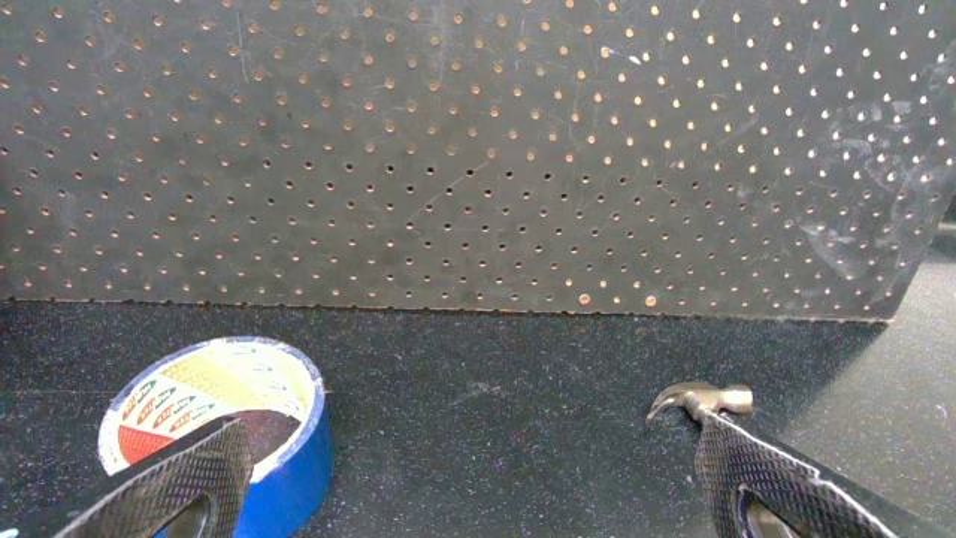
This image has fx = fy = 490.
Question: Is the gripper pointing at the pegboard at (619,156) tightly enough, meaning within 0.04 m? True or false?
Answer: False

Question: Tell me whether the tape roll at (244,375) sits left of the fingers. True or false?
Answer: True

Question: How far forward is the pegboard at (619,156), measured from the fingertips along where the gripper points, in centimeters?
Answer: About 24.0 cm.

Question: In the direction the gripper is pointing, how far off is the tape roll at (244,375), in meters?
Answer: About 0.103 m along the axis.

